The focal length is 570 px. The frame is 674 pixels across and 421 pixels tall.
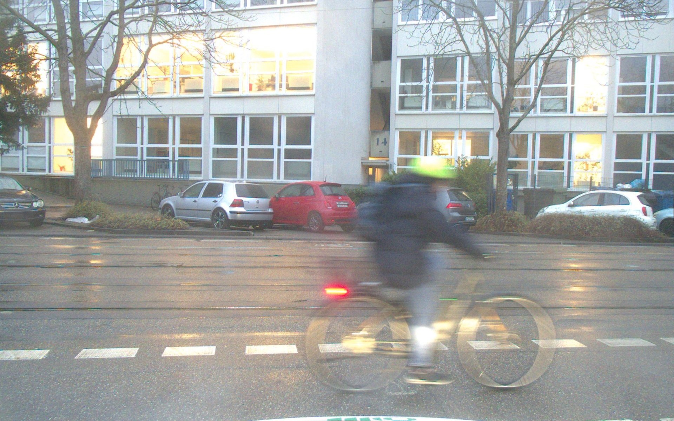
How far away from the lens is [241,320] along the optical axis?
6.01 meters

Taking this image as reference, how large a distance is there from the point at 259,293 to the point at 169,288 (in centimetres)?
129

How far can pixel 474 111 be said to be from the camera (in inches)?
1160

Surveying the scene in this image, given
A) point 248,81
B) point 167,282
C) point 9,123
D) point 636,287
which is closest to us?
point 167,282

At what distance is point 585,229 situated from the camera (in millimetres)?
17114

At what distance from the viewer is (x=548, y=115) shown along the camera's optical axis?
98.1ft

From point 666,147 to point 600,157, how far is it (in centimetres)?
413

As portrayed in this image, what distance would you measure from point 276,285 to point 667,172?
26.8 meters

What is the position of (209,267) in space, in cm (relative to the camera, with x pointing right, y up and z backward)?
(-224, -96, -955)

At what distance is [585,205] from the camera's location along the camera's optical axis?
754 inches

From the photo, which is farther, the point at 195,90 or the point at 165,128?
the point at 165,128

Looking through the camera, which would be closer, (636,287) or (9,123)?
(636,287)

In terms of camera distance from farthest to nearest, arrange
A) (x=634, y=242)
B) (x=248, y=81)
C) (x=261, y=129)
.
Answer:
(x=261, y=129)
(x=248, y=81)
(x=634, y=242)

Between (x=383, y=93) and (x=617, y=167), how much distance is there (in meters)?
13.8

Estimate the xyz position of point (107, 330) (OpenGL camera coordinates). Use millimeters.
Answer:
(-2310, -1159, -5578)

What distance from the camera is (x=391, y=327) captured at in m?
3.99

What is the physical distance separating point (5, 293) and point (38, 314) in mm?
1229

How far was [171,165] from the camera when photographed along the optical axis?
2710 cm

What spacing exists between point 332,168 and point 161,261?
1684 cm

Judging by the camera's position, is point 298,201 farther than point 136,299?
Yes

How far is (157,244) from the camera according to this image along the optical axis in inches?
494

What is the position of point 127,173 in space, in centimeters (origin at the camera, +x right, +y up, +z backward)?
(-1084, 162, -2856)

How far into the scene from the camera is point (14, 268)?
29.6 feet
